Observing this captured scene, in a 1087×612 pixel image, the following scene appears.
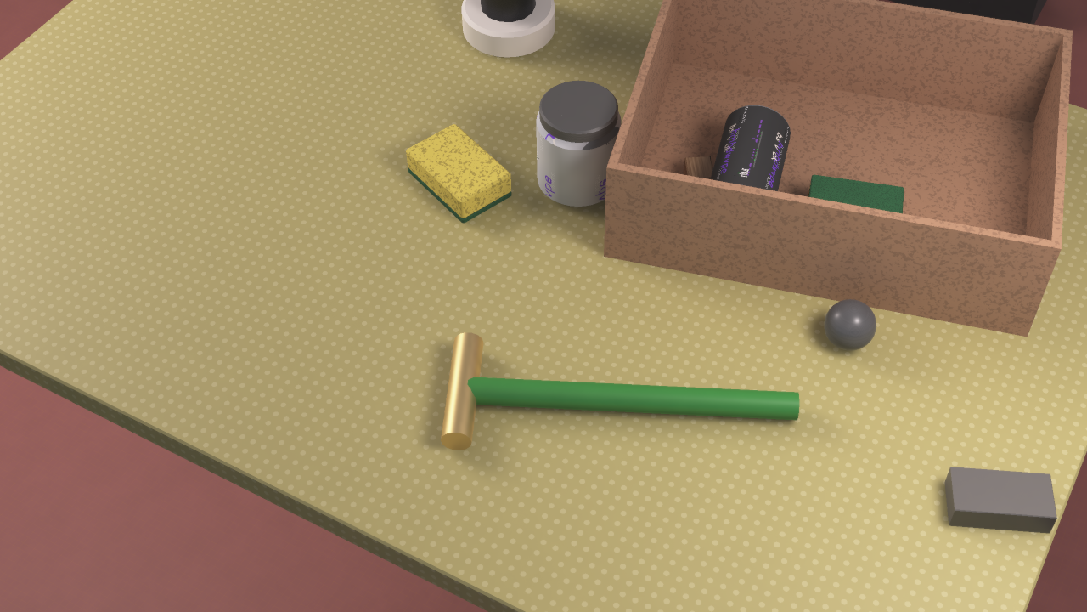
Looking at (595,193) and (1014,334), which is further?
(595,193)

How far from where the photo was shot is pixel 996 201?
1.446 metres

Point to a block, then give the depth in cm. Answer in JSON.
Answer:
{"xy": [1000, 500], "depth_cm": 119.8}

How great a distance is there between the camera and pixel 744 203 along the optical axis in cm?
130.6

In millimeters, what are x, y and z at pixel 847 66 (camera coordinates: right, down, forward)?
(319, -251, 1528)

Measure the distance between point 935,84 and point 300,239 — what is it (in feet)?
2.207

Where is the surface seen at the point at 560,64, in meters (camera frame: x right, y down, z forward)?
(0.018, -0.264, 1.591)

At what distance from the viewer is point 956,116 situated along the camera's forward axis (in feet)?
5.008

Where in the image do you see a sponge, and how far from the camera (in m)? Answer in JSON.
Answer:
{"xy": [459, 172], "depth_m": 1.439}

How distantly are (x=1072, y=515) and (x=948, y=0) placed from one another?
3.987ft

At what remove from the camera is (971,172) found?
1473mm

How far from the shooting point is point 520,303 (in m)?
1.371

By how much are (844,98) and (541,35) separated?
333 millimetres

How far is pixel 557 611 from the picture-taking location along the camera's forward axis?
45.83 inches

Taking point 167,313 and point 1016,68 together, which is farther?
point 1016,68

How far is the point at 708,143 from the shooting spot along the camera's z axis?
1.505 m

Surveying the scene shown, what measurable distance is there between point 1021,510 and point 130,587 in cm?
146.5

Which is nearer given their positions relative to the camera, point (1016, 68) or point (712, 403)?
point (712, 403)

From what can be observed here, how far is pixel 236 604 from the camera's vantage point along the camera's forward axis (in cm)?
219.1
